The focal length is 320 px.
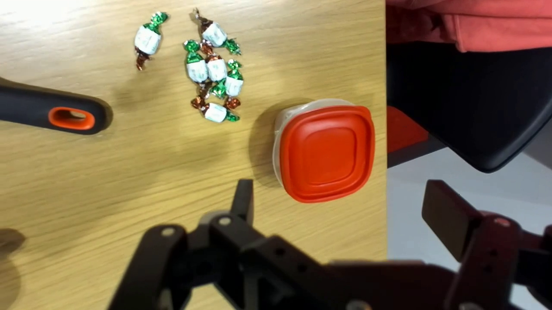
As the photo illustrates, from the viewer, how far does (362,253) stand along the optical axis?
1.893ft

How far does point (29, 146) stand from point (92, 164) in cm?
6.0

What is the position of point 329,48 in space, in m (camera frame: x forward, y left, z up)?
(0.397, -0.063, 0.135)

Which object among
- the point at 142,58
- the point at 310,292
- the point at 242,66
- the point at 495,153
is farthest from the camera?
the point at 495,153

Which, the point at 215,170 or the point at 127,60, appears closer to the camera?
the point at 127,60

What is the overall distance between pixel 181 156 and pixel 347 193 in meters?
0.208

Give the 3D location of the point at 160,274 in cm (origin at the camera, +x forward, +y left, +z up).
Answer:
(8.8, 3.3, -3.3)

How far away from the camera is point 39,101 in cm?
29.1

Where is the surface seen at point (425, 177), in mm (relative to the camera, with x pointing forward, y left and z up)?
(1383, -641, -95)

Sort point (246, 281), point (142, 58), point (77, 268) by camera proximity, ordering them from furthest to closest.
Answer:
point (77, 268) → point (142, 58) → point (246, 281)

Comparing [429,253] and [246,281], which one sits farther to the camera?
[429,253]

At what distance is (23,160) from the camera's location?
0.329 metres

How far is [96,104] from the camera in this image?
12.48 inches

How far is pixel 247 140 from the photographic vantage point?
407 mm

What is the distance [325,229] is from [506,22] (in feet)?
1.363

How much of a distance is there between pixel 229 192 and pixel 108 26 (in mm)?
235

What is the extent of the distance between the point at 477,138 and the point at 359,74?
0.998 feet

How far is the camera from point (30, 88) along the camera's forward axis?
304 millimetres

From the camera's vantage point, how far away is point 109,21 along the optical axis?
0.305 meters

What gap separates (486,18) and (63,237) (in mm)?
661

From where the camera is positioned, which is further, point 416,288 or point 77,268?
point 77,268

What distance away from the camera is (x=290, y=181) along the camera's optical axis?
0.366m

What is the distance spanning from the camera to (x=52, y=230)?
36.8 centimetres
